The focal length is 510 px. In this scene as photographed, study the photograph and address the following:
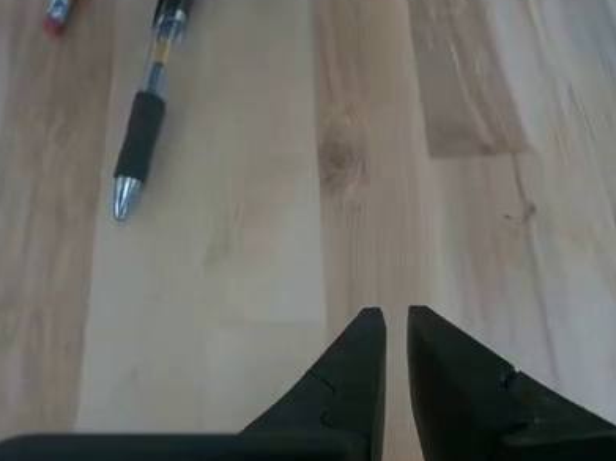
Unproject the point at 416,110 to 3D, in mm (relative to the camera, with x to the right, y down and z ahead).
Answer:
(44, -48, 204)

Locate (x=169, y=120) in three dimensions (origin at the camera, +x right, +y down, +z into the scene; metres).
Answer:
(-0.057, -0.045, 0.215)

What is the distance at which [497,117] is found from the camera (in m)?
0.199

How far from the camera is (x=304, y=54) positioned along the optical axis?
0.220 metres

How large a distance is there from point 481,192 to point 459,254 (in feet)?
0.086

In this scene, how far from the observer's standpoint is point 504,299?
0.572 ft

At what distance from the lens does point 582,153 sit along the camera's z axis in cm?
19.0

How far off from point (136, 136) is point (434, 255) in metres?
0.123

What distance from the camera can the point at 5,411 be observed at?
18.1 cm

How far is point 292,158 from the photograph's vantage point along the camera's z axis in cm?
20.3

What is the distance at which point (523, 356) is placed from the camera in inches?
6.58

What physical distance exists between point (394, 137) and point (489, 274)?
0.065 m

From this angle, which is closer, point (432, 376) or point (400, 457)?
point (432, 376)

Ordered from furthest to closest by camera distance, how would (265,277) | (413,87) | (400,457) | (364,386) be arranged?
(413,87) > (265,277) > (400,457) > (364,386)

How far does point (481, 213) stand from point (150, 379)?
132 millimetres

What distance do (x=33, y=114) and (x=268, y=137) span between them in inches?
4.00

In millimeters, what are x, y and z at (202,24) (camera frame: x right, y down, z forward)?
(-46, -91, 231)

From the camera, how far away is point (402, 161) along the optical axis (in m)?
0.197

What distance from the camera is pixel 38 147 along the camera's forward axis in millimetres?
217

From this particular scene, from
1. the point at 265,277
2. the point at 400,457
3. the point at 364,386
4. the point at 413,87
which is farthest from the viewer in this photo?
the point at 413,87

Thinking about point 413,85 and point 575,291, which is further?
point 413,85

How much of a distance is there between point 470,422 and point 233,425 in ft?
0.387
